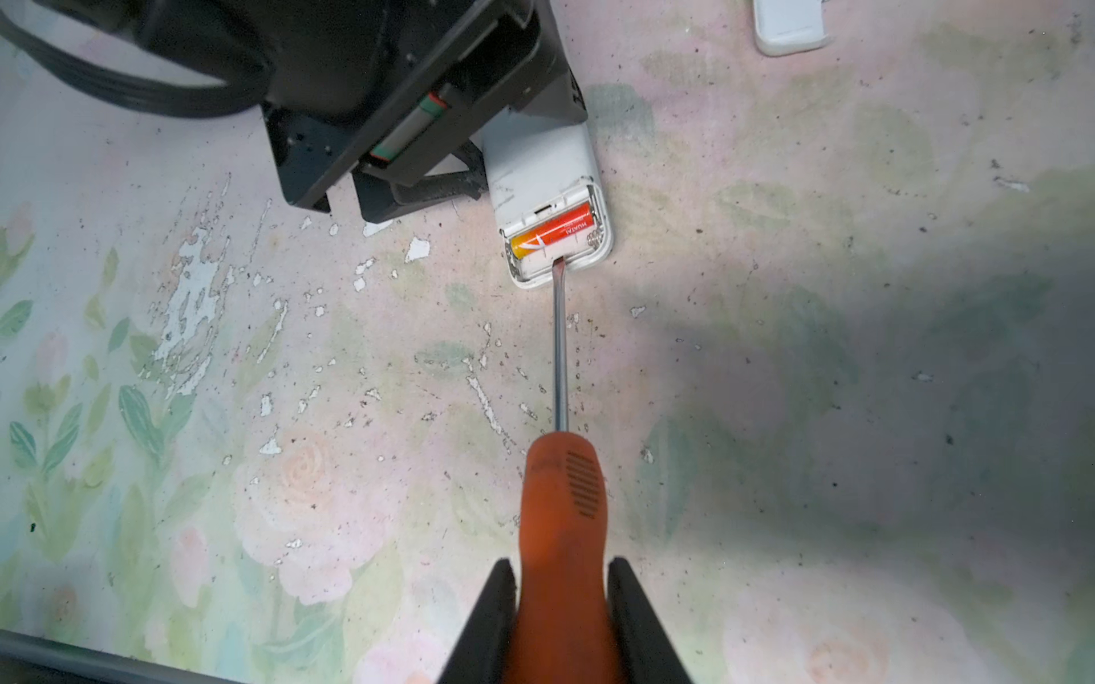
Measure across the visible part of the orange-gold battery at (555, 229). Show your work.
True size ≈ 4.1 cm
Edges: (513, 250), (591, 213)
Size in the image = √((591 - 513)² + (250 - 213)²) = 86 px
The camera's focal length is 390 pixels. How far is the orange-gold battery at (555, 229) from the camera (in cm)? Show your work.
Depth = focal length · true size / size in the image = 390 · 4.1 / 86 = 18.6 cm
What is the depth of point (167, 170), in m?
0.29
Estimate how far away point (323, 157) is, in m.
0.12
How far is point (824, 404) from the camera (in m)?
0.16
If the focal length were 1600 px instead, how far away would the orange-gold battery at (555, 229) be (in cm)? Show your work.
Depth = focal length · true size / size in the image = 1600 · 4.1 / 86 = 76.3 cm
